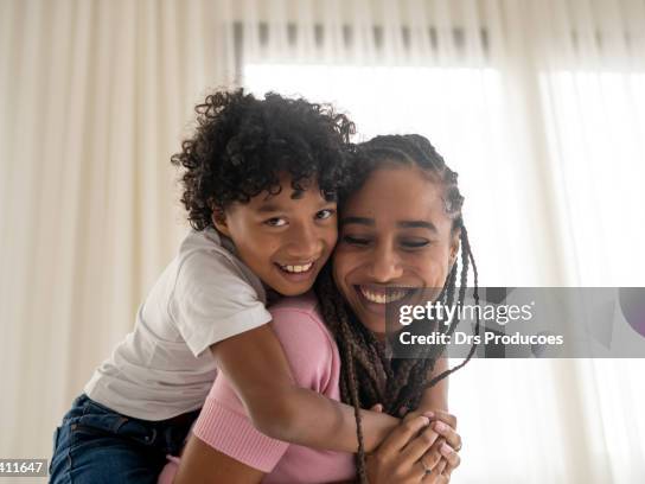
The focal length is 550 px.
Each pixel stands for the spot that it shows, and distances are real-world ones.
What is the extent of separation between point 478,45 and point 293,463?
2204 millimetres

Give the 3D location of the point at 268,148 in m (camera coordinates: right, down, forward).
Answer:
(-0.08, -0.15, 0.86)

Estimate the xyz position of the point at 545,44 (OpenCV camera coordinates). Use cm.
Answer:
(102, -90, 250)

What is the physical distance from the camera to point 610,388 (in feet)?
7.37

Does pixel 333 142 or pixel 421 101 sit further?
pixel 421 101

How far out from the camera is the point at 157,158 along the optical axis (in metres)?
2.14

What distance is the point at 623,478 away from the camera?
2177 mm

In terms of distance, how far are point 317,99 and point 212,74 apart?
1.48 feet

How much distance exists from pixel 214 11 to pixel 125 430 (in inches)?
74.2

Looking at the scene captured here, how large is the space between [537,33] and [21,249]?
238 centimetres

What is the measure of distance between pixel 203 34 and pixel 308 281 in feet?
5.82

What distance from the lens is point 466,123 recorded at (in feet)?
7.73

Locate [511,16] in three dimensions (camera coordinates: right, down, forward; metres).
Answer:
(0.86, -1.03, 2.51)

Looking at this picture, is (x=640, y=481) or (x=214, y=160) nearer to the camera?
(x=214, y=160)

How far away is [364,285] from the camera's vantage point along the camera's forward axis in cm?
74

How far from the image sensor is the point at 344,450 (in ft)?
2.26

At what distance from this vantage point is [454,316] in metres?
0.88

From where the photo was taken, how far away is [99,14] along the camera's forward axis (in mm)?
2299

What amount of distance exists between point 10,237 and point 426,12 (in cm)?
197

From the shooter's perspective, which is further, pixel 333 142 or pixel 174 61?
pixel 174 61

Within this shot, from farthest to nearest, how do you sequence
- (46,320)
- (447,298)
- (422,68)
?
1. (422,68)
2. (46,320)
3. (447,298)

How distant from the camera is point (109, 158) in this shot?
2137 millimetres

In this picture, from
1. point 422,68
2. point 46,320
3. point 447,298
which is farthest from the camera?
point 422,68
